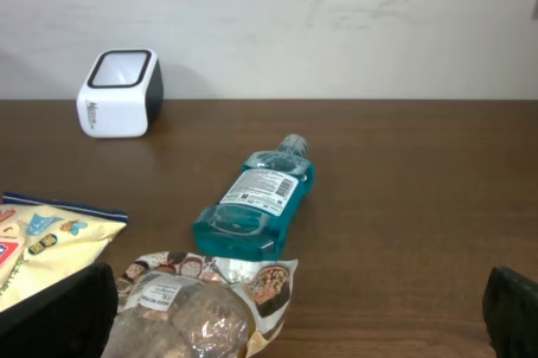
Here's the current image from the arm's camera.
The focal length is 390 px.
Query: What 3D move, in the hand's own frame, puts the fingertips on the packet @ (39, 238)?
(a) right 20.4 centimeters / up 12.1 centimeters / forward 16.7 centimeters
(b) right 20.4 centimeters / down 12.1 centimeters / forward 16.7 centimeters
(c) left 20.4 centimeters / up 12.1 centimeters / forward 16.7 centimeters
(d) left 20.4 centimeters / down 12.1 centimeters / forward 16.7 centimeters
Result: (d) left 20.4 centimeters / down 12.1 centimeters / forward 16.7 centimeters
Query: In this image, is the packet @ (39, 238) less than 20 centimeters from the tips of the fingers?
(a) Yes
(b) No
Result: (b) No
